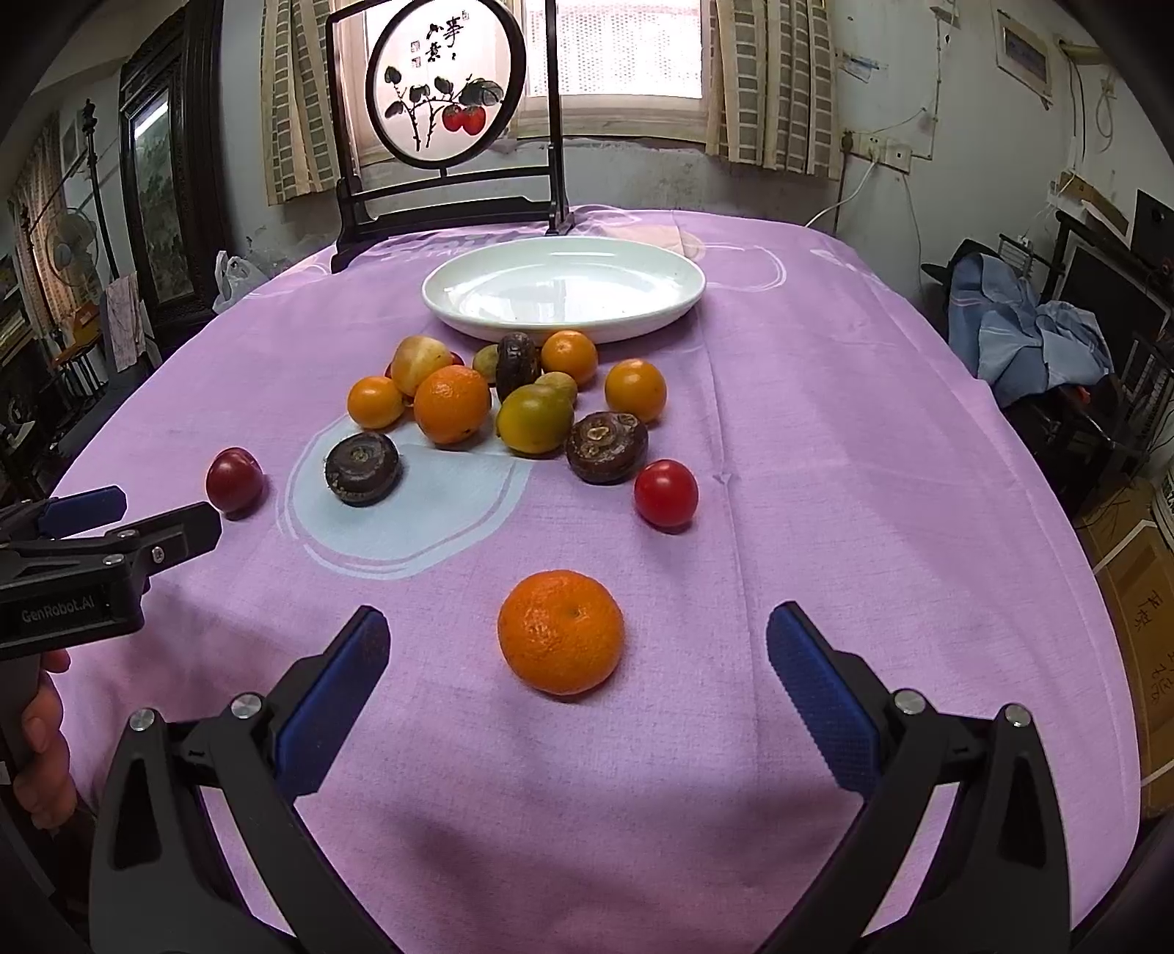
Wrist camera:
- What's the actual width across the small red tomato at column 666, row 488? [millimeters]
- 29 millimeters
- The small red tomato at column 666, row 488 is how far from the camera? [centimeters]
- 19.6 centimeters
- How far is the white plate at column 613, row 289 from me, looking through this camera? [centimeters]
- 40.7 centimeters
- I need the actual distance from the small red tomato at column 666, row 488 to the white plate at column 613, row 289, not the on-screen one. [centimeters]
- 28.2 centimeters
